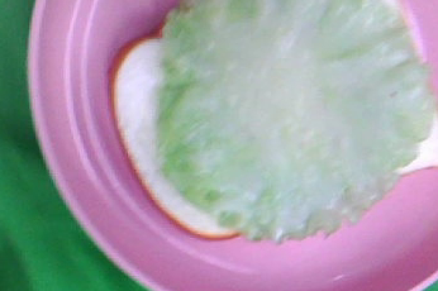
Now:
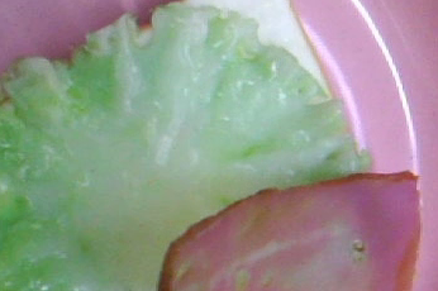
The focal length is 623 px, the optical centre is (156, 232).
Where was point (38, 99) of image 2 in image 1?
[210, 8]
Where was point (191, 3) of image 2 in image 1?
out of view
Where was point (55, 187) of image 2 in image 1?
[213, 66]
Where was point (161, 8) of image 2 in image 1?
out of view
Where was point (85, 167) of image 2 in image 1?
[233, 55]
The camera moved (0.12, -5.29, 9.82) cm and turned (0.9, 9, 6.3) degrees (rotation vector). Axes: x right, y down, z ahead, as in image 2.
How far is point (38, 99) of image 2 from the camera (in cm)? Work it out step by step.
Match in image 1: (210, 8)
Lens distortion: small
Without the rotation = (210, 8) rotated by (-0.9, -9, -6.3) degrees = (88, 19)
Disparity in y = 19 - 99 = -80 px
Pixels from centre = 19 - 232 = -213 px
Depth = (focal length · move down - pixels from centre · move ahead) / disparity = (623 · (-5.29) - (-213) · 9.82) / (-80) = (-3295.67 - (-2091.66)) / (-80) = -1204.01 / (-80) = 15.1 cm
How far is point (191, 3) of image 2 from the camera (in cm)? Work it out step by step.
Match in image 1: out of view, so can't triangulate
Depth by eye ≈ 16.8 cm
